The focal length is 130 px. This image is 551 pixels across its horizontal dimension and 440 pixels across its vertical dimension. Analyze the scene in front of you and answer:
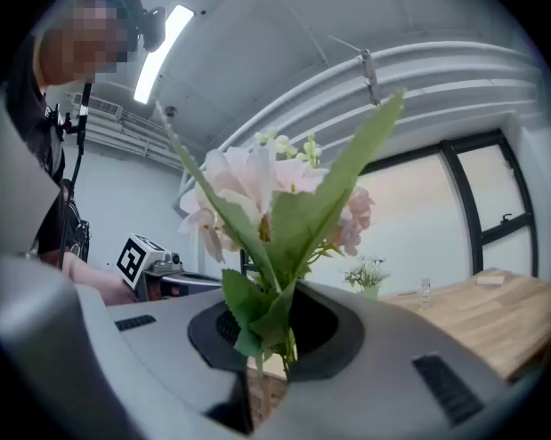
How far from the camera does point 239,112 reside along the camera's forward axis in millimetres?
1692

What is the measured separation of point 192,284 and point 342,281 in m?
1.326

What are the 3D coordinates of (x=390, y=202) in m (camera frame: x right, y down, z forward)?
(1.005, -0.149, 0.959)

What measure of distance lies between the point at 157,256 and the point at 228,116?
2.385 m

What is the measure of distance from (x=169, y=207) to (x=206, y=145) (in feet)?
4.580

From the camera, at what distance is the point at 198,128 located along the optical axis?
1.860 metres

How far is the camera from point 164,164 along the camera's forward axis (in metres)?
2.073

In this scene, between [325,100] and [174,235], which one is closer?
[325,100]

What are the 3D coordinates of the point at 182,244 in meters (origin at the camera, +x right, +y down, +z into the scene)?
(-1.680, 0.458, 2.130)

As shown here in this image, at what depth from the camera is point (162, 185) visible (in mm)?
2030

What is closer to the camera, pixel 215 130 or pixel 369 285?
pixel 369 285

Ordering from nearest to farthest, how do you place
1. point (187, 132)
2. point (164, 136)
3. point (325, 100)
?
1. point (325, 100)
2. point (164, 136)
3. point (187, 132)

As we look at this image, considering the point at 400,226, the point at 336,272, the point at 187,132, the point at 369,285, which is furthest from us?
the point at 187,132

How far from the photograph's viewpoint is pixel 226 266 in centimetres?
180.7

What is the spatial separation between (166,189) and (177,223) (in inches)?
26.68

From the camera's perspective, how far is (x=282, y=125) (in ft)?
2.994

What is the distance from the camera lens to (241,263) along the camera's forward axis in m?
1.899

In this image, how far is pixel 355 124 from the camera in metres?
0.858

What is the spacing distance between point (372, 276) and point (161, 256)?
2.231 feet

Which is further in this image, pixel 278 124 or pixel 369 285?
pixel 278 124

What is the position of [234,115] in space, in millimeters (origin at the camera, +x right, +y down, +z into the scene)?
(-648, -1644, 1732)

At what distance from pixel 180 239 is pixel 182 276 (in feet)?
8.246

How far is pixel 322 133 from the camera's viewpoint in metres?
0.988
